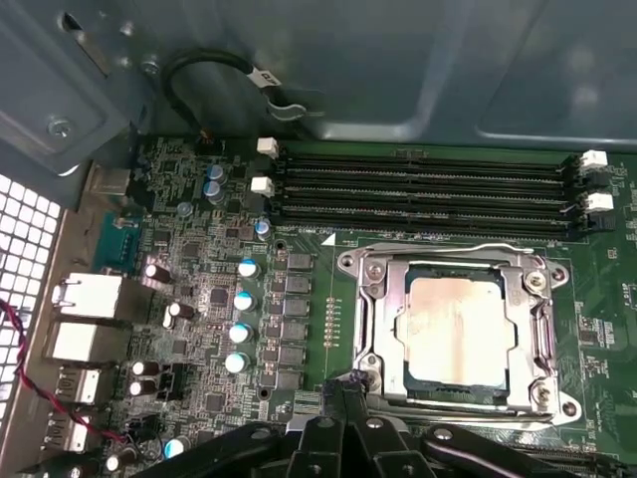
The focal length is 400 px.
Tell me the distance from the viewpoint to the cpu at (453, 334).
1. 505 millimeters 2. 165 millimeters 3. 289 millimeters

2

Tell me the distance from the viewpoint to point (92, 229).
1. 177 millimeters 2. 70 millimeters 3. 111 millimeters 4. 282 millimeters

1

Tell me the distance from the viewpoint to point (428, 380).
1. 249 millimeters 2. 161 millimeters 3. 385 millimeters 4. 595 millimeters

2

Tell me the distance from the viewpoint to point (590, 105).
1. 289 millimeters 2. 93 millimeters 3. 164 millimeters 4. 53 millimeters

3

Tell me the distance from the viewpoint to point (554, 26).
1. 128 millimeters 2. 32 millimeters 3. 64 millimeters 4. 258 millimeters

1

